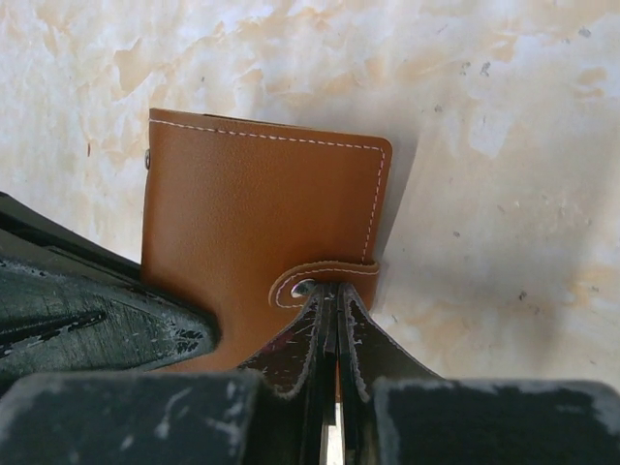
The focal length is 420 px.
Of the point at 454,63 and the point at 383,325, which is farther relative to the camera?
the point at 383,325

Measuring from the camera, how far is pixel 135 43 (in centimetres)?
25.5

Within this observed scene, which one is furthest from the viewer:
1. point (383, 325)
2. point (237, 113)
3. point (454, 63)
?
point (237, 113)

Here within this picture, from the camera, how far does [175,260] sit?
0.142 metres

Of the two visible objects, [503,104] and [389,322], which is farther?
[389,322]

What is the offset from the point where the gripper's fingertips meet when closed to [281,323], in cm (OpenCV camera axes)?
(-1.9, 1.1, 0.4)

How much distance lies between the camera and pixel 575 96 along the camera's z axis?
114mm

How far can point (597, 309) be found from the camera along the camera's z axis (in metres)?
0.113

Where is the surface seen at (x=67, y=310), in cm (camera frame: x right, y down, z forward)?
(-7.1, 2.3, 12.8)

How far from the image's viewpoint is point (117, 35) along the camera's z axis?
267mm

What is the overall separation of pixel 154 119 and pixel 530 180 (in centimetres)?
11.7

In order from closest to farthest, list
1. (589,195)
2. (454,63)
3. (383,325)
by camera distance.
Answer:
1. (589,195)
2. (454,63)
3. (383,325)

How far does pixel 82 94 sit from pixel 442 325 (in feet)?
0.923

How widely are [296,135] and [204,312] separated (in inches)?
2.68

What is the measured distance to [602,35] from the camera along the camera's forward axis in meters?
0.110

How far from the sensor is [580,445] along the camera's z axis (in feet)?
0.094

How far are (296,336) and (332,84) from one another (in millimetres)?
111

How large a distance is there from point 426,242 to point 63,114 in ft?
0.953

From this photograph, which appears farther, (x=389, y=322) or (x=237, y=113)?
(x=237, y=113)

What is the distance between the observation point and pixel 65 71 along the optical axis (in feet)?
1.023

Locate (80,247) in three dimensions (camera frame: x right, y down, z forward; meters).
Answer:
(-0.073, 0.005, 0.141)

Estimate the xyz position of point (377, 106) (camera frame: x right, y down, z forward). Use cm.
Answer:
(2.5, -4.7, 15.6)

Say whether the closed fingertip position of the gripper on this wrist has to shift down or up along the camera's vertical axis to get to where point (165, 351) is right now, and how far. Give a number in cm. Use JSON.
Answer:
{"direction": "down", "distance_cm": 1.8}

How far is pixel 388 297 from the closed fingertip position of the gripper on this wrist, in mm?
22

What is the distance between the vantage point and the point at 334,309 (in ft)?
0.381

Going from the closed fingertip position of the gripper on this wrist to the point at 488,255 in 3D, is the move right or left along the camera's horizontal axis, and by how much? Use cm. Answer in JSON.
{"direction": "right", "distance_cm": 4.9}

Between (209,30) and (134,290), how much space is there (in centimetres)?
14.2
